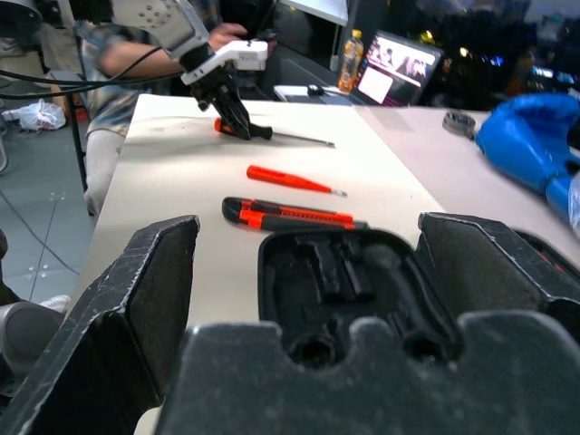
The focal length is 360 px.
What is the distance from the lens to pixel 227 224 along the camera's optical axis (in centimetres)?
35.4

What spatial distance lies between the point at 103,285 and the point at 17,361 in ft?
1.11

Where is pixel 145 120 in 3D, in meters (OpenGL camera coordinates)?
(-0.207, 0.141, -0.522)

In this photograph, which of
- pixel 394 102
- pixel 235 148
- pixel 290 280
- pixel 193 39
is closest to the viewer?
pixel 290 280

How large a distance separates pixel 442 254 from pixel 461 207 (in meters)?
0.40

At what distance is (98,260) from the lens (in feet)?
0.98

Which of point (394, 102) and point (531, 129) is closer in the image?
point (531, 129)

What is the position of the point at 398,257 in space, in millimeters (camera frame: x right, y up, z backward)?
(100, -36, -317)

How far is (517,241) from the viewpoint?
0.225ft

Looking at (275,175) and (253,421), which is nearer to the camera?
(253,421)

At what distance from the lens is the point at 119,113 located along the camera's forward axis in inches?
35.23

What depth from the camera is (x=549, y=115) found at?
0.50 meters

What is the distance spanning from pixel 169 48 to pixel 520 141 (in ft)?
1.55

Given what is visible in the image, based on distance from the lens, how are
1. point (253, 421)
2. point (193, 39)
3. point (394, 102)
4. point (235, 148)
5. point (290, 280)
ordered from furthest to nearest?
point (394, 102), point (235, 148), point (193, 39), point (290, 280), point (253, 421)

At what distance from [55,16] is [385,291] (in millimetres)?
377

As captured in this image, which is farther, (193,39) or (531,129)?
(531,129)

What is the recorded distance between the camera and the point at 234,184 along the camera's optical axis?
41.4 centimetres

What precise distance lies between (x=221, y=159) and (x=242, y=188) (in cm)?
7.5

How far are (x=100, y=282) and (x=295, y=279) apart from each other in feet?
0.77

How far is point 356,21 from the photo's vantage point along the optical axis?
108.8 centimetres

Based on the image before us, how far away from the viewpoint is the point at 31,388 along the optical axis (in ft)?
0.17

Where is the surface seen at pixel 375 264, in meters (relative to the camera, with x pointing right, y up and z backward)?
(0.078, -0.041, -0.311)

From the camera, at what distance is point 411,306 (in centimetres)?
27.8
